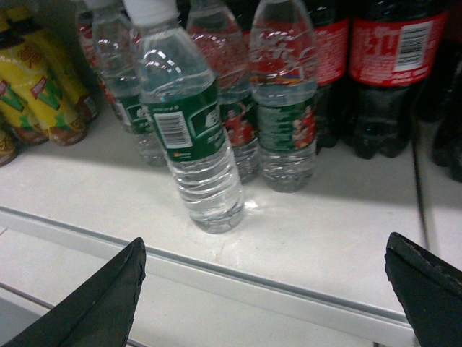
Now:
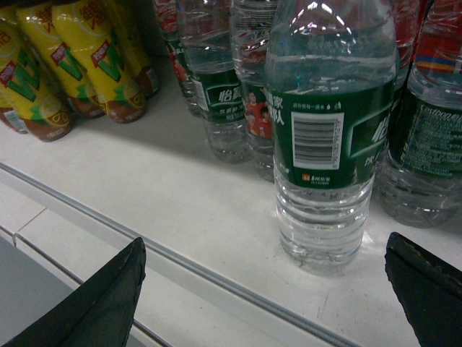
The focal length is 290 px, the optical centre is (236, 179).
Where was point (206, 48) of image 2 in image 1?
[121, 78]
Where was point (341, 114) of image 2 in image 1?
[180, 112]
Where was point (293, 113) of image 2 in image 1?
[155, 114]
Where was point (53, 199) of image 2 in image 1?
[4, 215]
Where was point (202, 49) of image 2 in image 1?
[118, 80]
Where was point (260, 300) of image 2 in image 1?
[176, 257]
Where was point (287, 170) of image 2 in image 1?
[165, 152]
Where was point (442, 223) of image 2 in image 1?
[303, 187]
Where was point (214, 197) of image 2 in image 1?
[144, 193]
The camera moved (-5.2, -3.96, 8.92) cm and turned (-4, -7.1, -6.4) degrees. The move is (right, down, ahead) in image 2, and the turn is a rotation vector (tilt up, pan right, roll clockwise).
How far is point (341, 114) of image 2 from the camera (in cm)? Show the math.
Match in image 1: (180, 112)
Lens distortion: small
Corrected for the turn = (180, 112) rotated by (4, 7.1, 6.4) degrees = (225, 88)
Disparity in x = 225 - 341 = -116 px
Pixels from centre = 225 - 236 = -11 px
Depth = (focal length * move right - pixels from centre * move ahead) / disparity = (290 * (-5.2) - (-11) * 8.92) / (-116) = (-1508 - (-98.12)) / (-116) = -1409.88 / (-116) = 12.2 cm
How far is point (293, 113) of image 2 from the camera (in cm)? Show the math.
Match in image 1: (155, 114)
Lens distortion: small
Corrected for the turn = (155, 114) rotated by (4, 7.1, 6.4) degrees = (200, 88)
Disparity in x = 200 - 293 = -93 px
Pixels from centre = 200 - 236 = -36 px
Depth = (focal length * move right - pixels from centre * move ahead) / disparity = (290 * (-5.2) - (-36) * 8.92) / (-93) = (-1508 - (-321.12)) / (-93) = -1186.88 / (-93) = 12.8 cm
